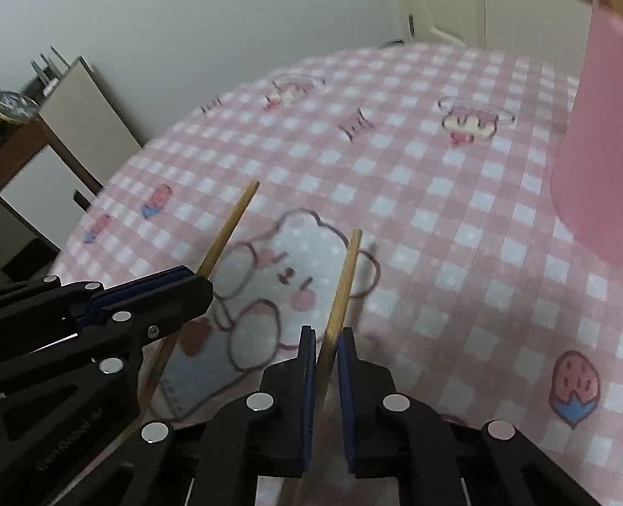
* **estimated 3D distance, the point at [526, 419] to the point at [583, 392]:** 3 cm
* **estimated 3D distance, the point at [195, 297] to the point at [275, 123]:** 16 cm
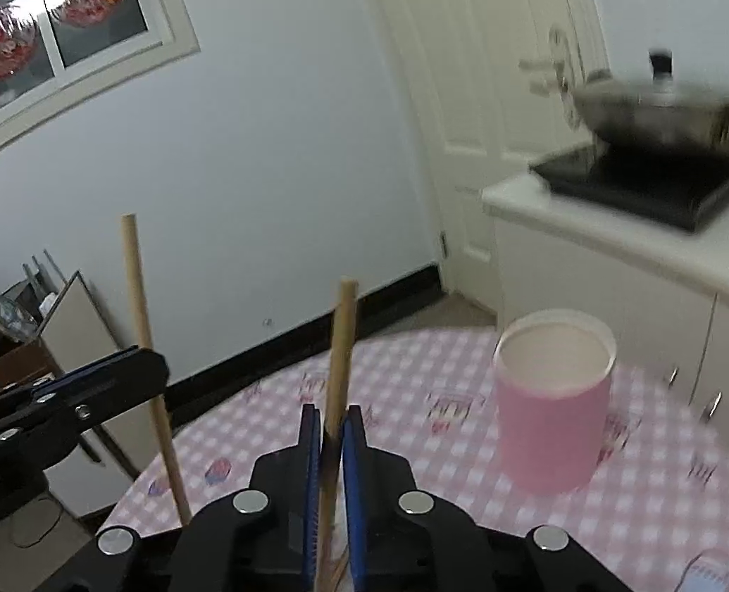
* **estimated 3D distance, the point at [535, 241] to the point at [551, 228]:** 4 cm
* **estimated 3D distance, the point at [410, 394] to the point at [437, 366]:** 4 cm
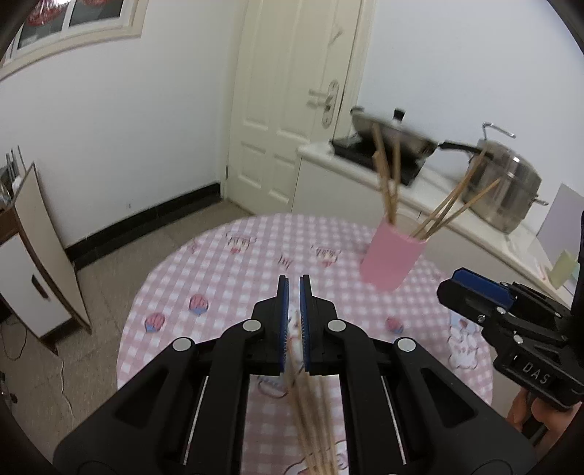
* **estimated 3D distance, the point at [310, 319] to the point at [394, 44]:** 109 cm
* **estimated 3D distance, the point at [440, 240] to the point at [254, 206]:** 134 cm
